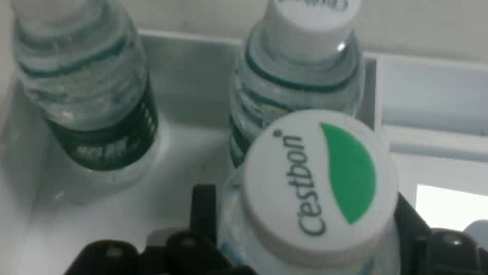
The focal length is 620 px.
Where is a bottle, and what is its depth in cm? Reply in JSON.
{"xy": [299, 60], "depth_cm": 23.8}
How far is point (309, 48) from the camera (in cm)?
22.8
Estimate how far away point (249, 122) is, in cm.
28.5
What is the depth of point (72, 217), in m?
0.389
